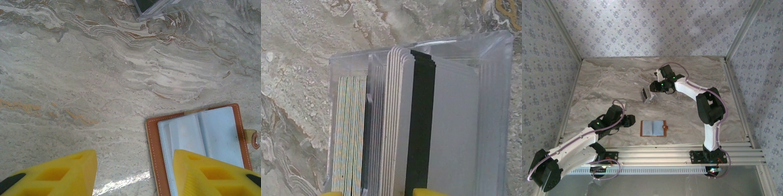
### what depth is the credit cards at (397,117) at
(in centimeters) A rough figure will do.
9 centimetres

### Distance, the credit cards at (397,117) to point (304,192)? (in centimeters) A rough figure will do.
17 centimetres

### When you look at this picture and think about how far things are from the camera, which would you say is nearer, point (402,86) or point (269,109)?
point (402,86)

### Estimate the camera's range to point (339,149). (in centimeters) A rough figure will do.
13 centimetres

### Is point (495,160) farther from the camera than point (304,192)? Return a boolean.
false

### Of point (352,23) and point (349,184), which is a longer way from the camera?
point (352,23)

